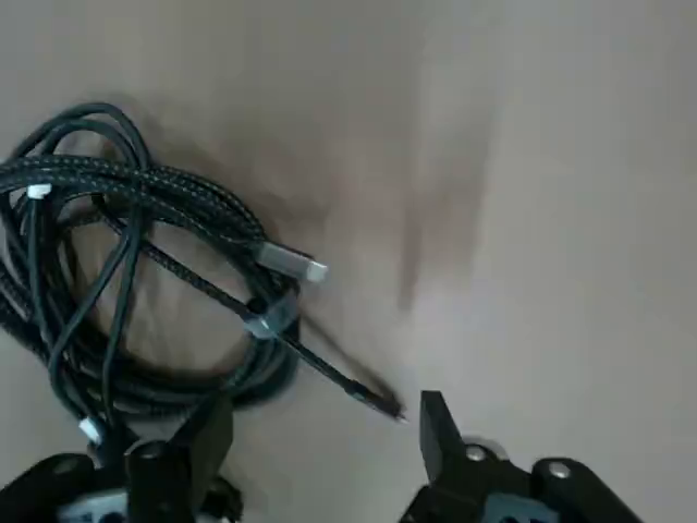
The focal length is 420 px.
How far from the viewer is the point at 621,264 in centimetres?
18.2

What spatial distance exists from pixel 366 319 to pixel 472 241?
0.197 feet

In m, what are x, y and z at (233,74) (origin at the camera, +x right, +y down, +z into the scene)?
(-0.048, -0.080, 0.173)

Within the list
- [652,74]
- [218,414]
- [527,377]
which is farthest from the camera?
[527,377]

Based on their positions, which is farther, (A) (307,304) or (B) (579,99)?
(A) (307,304)

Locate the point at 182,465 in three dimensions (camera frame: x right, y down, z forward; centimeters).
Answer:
(-4.3, 5.0, 10.6)

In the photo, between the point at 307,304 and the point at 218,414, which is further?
the point at 307,304

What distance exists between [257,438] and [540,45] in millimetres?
224

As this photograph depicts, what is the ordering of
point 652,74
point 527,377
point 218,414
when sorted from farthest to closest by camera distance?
point 527,377 → point 652,74 → point 218,414

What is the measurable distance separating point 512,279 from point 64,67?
214 millimetres

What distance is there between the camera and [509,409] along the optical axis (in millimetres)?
206

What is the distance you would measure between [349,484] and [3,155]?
233mm

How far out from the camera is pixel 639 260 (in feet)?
0.592

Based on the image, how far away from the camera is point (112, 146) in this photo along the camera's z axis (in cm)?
18.6

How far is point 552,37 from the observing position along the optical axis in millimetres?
159

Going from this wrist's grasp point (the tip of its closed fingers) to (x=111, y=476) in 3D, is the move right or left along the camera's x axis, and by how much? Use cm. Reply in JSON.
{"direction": "left", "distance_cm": 4.9}

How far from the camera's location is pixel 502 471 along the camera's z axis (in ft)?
0.317

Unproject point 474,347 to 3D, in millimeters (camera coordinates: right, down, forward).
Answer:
(58, 37, 199)

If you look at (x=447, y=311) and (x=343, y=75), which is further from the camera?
(x=447, y=311)

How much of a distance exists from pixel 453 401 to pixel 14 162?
0.219 metres

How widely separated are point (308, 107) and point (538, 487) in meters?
0.153

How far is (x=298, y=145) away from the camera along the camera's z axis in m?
0.179

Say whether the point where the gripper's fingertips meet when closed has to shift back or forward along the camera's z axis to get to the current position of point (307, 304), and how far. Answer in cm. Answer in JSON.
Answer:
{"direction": "forward", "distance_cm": 4.4}

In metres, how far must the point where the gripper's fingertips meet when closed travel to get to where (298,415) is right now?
0.069

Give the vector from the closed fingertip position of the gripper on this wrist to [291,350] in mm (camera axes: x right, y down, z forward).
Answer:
(-18, -13, 35)

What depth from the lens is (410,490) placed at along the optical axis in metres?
0.225

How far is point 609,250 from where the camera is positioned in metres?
0.180
